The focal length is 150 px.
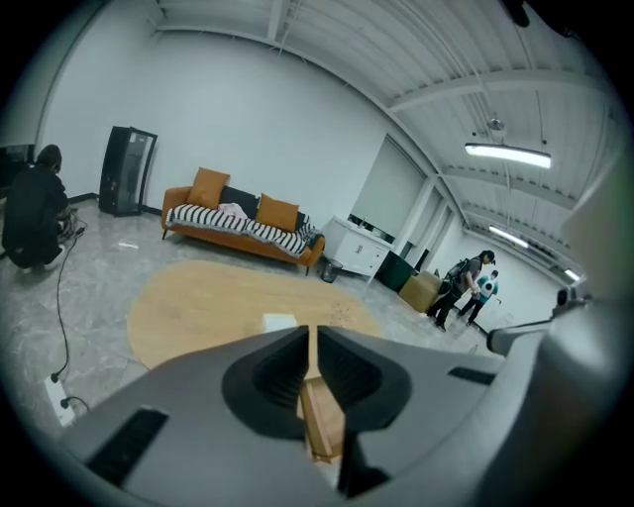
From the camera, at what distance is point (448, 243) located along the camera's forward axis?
12.394ft

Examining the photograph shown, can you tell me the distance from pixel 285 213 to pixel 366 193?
4.934 feet

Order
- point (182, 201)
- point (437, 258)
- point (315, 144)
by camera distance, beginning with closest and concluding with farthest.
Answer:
point (182, 201), point (315, 144), point (437, 258)

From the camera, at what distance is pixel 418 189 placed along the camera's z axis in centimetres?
280.6

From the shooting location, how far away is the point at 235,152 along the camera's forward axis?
148.9 centimetres

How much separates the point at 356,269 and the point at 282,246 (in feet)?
4.204

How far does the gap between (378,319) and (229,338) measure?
1679mm

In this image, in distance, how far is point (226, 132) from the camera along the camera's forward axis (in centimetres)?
134.1

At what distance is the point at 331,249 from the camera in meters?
2.148

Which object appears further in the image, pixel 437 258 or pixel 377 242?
pixel 437 258

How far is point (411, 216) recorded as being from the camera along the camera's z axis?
9.651ft

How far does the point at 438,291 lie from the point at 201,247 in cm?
357.7

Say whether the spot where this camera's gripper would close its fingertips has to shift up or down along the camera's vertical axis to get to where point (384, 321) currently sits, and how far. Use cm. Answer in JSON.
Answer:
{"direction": "down", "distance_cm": 74.9}

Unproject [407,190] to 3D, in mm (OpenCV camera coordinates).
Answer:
(1947, -1332, 2722)

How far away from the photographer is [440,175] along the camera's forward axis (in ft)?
8.246

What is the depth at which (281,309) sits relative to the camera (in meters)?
0.534

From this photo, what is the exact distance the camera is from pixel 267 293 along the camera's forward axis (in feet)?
1.903

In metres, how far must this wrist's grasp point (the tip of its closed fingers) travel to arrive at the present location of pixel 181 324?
0.424

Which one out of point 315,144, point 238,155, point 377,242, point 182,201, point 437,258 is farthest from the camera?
point 437,258

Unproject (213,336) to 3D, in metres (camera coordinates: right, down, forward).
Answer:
(-0.265, 0.216, 0.319)

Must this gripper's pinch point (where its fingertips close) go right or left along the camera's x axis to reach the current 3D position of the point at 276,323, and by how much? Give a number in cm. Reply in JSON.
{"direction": "left", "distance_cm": 11.7}

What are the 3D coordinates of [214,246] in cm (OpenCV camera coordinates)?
(-115.7, -8.9, 154.0)

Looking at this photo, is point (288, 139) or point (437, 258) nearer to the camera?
point (288, 139)

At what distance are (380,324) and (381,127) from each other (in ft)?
9.462

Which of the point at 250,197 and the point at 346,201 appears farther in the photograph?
the point at 346,201

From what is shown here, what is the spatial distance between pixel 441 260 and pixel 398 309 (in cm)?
342.8

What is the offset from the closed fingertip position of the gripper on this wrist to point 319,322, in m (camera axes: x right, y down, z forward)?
(0.010, 0.214, 0.443)
